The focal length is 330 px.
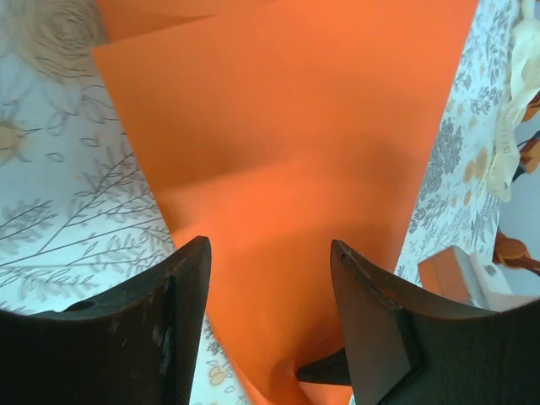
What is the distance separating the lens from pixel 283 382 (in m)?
0.261

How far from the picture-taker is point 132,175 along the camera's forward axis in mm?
167

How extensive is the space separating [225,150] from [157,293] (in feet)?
0.378

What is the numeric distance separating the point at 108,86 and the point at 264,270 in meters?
0.142

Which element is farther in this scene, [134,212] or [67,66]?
[134,212]

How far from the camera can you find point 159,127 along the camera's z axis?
16.7cm

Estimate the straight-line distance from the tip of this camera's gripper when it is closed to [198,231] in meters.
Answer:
0.059

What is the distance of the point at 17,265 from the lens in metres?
0.144

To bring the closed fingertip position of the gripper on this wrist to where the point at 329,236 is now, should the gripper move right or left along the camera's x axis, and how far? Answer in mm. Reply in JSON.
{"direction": "right", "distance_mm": 44}

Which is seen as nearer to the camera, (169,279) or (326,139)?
(169,279)

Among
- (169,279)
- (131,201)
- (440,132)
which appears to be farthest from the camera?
(440,132)

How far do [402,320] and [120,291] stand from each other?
0.068 meters

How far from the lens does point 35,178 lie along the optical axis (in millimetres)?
142

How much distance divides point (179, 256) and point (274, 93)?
11.7 centimetres

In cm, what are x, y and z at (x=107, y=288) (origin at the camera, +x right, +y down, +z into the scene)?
(-8.3, 4.4, 17.1)

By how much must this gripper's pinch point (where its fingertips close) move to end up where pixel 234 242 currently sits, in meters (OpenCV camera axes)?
(-0.021, 0.006, 0.057)

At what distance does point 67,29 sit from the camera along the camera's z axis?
0.138 meters

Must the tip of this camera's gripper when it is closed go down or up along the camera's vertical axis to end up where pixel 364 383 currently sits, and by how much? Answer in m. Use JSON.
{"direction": "down", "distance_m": 0.032}

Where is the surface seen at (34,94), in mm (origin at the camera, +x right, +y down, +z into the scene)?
(-97, -45, 136)

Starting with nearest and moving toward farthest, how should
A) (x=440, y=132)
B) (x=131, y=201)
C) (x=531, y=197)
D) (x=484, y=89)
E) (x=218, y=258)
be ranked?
(x=131, y=201), (x=218, y=258), (x=440, y=132), (x=484, y=89), (x=531, y=197)

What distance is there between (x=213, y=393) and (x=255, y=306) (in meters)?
0.070

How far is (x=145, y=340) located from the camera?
7.4 centimetres

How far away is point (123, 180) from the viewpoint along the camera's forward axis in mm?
165

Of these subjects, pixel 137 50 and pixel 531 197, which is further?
pixel 531 197

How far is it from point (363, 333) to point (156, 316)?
0.057 m

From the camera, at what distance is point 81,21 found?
0.141 metres

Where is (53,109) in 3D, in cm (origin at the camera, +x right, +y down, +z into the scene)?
(-9.2, -4.0, 14.1)
